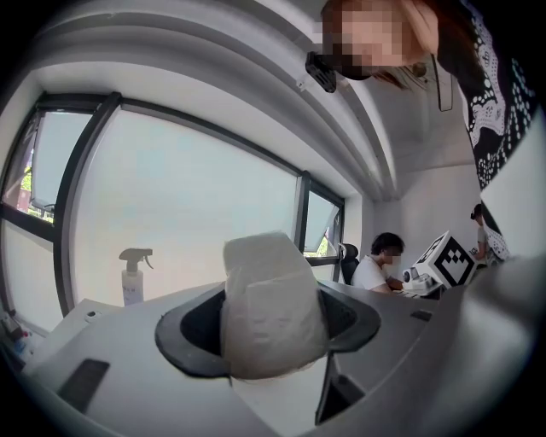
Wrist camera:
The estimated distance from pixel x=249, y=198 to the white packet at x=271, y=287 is 89.9 centimeters.
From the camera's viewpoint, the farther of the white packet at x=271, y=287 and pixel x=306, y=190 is pixel x=306, y=190.
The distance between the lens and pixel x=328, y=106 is 66.6 centimeters.
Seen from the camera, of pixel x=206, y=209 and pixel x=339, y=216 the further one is pixel x=339, y=216.
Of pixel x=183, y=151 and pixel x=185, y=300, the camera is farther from pixel x=183, y=151.
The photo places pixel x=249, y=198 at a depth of 94.6 centimeters.
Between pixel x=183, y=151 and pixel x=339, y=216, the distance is 189.8 centimeters.
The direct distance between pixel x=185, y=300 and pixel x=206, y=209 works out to 78.0 centimeters.
